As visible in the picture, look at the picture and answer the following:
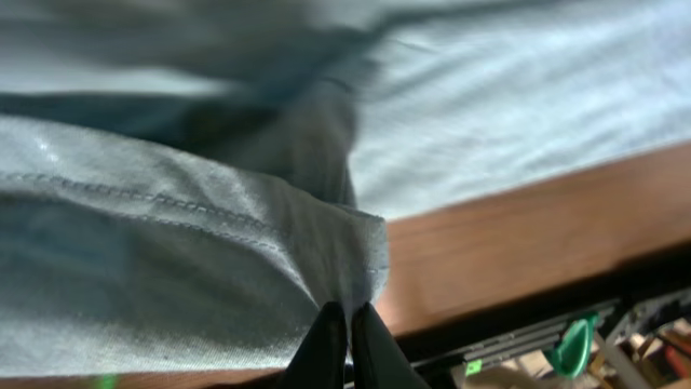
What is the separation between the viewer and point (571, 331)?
0.276 metres

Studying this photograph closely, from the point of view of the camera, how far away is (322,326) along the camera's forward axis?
7.6 centimetres

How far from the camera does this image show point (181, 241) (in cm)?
13.2

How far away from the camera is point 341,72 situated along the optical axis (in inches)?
4.36

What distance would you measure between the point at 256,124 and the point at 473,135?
83 mm

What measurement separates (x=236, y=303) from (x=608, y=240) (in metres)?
0.245

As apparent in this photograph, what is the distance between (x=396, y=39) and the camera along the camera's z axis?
10.7 cm

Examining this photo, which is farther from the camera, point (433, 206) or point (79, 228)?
point (433, 206)

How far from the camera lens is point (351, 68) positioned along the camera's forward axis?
0.362 ft

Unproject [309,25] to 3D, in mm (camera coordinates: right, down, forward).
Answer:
(-11, -48, 100)

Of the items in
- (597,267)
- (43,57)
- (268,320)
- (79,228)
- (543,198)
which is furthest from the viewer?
(597,267)

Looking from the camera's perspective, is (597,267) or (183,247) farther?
(597,267)

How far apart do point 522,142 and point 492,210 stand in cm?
4.7

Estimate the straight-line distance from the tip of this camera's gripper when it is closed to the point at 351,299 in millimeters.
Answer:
5

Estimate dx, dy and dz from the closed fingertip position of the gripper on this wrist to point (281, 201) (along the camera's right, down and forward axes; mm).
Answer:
(-23, -31, 30)

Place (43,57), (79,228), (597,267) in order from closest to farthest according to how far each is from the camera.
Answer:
(43,57), (79,228), (597,267)

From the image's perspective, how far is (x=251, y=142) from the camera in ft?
0.394

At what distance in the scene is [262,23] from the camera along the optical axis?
9.7cm

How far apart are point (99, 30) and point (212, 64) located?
2.8 centimetres

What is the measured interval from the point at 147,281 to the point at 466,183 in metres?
0.141

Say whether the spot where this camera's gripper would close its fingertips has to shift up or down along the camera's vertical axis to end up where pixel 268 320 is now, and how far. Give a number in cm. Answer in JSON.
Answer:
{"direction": "down", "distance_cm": 1.9}

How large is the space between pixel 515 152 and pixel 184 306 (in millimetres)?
157

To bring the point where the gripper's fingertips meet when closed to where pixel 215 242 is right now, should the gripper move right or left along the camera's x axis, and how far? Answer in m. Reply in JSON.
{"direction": "left", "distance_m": 0.050}

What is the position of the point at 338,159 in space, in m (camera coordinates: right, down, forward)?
(-0.004, -0.013, 0.128)

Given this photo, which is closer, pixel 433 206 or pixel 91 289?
pixel 91 289

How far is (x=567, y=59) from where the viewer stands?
0.129 meters

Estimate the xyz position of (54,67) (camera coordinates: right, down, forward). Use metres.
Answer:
(-0.079, -0.034, 0.094)
